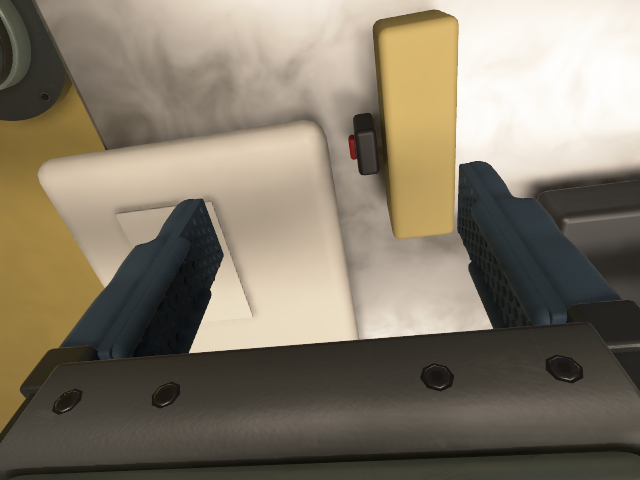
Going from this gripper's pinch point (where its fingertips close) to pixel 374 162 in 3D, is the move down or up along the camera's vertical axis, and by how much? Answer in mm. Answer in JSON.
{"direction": "up", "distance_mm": 47}

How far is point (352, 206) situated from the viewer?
0.381 metres

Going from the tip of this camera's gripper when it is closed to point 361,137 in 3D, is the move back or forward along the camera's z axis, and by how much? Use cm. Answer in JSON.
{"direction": "forward", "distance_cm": 13.0}

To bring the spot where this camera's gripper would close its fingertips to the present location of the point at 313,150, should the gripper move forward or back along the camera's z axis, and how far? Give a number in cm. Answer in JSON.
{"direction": "forward", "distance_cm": 16.3}

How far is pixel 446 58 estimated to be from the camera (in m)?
0.250

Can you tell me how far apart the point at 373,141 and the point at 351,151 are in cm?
2.3

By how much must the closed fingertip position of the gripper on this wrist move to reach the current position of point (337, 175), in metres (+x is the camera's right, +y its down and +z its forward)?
(0.012, -0.049, 0.210)

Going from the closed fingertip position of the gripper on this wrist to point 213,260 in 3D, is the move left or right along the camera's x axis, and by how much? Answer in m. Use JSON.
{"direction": "left", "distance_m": 0.046}

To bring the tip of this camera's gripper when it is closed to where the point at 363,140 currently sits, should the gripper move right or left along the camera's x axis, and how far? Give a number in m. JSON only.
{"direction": "right", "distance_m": 0.027}

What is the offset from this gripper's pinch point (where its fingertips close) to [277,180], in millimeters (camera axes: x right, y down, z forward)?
(-40, -39, 177)

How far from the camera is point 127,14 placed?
0.974ft

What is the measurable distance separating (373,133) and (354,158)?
1.15 inches

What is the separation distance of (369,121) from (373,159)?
0.029m

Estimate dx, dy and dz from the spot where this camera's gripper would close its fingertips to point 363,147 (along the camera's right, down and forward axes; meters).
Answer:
(0.027, -0.057, 0.134)

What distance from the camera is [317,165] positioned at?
0.323m

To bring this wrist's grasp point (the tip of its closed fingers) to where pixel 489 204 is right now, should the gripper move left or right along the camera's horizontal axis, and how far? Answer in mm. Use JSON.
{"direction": "right", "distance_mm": 45}

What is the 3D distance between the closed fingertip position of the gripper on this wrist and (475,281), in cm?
5.8

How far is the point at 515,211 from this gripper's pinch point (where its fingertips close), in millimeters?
67

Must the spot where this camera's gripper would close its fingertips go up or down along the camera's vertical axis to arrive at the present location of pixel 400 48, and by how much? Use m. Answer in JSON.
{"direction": "up", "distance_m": 0.110}

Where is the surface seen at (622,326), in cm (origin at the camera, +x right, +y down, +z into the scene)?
(5.4, 1.5, 7.1)
